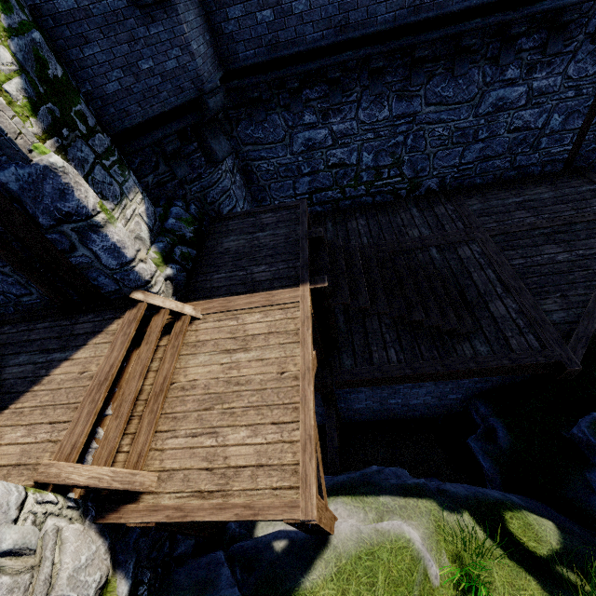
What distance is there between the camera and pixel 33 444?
3488mm

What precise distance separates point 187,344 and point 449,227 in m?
7.50

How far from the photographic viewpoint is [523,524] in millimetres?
4594

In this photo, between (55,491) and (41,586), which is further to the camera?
(55,491)

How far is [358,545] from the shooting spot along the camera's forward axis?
12.5 ft

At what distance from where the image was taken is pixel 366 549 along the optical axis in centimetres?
372

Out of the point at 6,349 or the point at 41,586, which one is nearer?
the point at 41,586

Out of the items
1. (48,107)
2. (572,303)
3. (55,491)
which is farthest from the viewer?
(572,303)

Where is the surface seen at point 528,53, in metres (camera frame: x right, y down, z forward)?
(5.42, -5.75, 7.01)

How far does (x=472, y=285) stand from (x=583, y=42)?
6.14 m

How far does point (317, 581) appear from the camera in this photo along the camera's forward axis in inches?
132

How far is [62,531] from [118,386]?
1802 millimetres

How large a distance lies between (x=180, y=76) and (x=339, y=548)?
774 cm

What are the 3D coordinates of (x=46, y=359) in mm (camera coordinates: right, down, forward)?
(-3708, 912, 4387)

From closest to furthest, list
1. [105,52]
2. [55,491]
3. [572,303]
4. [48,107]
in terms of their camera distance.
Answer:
[55,491] → [48,107] → [105,52] → [572,303]

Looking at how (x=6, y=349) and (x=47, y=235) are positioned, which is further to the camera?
(x=6, y=349)

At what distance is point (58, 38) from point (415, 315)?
22.9ft

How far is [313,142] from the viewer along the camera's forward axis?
8492 mm

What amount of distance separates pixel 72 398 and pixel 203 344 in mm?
1745

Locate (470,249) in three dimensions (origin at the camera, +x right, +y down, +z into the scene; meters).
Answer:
(4.45, -1.26, 7.67)

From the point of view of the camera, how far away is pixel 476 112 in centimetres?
791

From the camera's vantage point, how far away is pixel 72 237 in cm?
411

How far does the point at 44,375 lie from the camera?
4195mm
